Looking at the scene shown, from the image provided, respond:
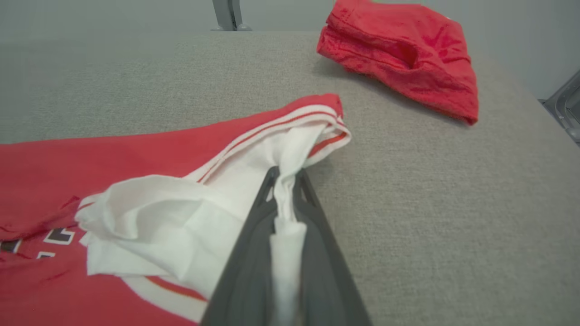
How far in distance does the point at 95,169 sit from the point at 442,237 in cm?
24.4

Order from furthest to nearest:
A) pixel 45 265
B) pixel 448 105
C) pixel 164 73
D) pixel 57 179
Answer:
pixel 164 73, pixel 448 105, pixel 57 179, pixel 45 265

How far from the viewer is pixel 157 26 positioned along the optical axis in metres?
0.58

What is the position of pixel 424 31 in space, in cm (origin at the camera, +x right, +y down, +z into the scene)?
(14.2, -13.4, 22.9)

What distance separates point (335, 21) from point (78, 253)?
256 millimetres

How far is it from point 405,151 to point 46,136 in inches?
11.92

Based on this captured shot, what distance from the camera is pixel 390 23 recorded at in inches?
8.26

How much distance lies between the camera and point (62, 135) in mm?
184

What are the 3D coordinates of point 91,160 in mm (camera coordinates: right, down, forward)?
(-150, 1, 164)

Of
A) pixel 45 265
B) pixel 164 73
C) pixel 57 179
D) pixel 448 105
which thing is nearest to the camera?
pixel 45 265

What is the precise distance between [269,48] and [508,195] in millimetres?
272

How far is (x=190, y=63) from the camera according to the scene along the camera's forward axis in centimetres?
25.0

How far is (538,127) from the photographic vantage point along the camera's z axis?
0.20 m

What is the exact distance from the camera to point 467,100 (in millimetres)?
182

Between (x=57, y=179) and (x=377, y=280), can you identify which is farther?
(x=57, y=179)

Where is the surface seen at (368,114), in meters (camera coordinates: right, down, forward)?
(0.071, -0.040, 0.198)

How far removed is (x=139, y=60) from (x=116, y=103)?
0.08m

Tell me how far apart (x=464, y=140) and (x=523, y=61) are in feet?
2.29

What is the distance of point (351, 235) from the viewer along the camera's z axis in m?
0.14

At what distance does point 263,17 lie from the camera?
56.0cm

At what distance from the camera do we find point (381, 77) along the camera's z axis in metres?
0.20

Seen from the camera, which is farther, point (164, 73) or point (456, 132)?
point (164, 73)

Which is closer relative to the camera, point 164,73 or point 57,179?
point 57,179
